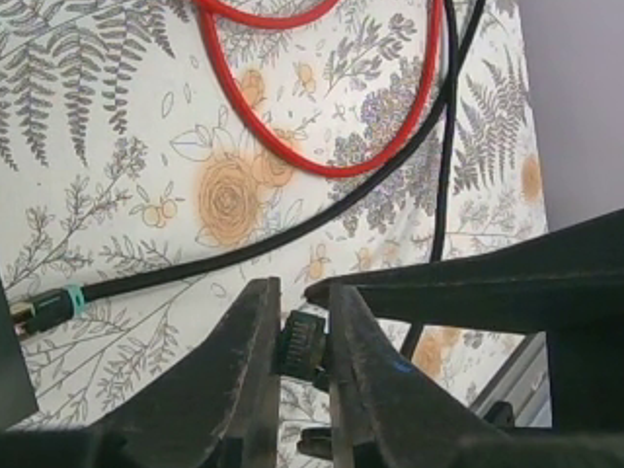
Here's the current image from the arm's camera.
Q: Gripper fixed: must the small plug near x=41, y=312 move left to align with it? (yes/no)
A: no
Q: Would moving the gripper ahead by 30 millimeters leave its fingertips short of the small plug near x=41, y=312? (yes/no)
A: yes
